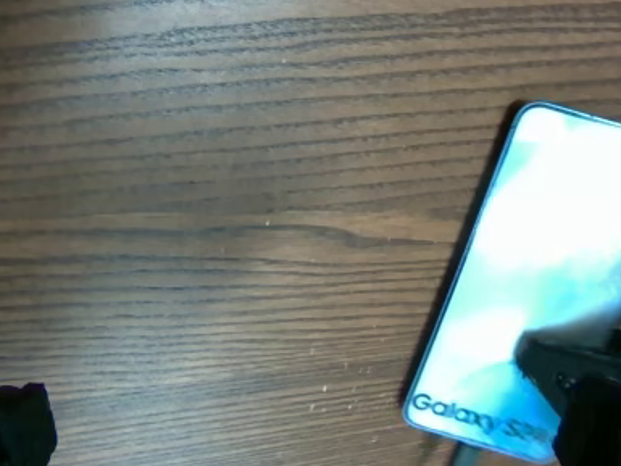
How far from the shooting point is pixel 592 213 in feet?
0.775

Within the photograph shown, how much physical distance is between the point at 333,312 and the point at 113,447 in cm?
10.5

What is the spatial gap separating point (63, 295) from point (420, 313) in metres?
0.152

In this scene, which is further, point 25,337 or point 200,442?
point 200,442

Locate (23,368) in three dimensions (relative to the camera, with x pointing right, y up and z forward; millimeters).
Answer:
(-102, -48, 182)

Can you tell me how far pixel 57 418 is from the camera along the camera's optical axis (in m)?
0.194

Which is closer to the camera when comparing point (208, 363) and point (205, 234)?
point (205, 234)

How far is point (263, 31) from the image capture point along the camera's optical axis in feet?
0.563

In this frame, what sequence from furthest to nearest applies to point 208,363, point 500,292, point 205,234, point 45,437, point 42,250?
1. point 500,292
2. point 208,363
3. point 205,234
4. point 42,250
5. point 45,437

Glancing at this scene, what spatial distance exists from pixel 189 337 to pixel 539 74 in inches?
7.04

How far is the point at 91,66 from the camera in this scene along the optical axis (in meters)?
0.156

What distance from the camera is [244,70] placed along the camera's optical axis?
17.4 centimetres

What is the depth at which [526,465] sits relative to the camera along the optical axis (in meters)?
0.324

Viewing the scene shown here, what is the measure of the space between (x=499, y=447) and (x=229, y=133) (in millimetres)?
209

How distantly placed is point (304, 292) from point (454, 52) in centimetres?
11.0

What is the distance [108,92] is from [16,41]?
0.028m

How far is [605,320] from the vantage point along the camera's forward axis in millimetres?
250

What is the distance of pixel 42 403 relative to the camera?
9.5 cm

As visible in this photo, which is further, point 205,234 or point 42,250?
point 205,234

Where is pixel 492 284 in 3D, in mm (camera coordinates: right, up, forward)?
(82, -23, 240)

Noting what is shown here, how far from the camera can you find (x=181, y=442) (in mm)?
220

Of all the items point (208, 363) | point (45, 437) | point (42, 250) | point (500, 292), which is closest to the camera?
point (45, 437)

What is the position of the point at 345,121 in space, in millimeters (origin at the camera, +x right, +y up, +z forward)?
(13, 41, 195)
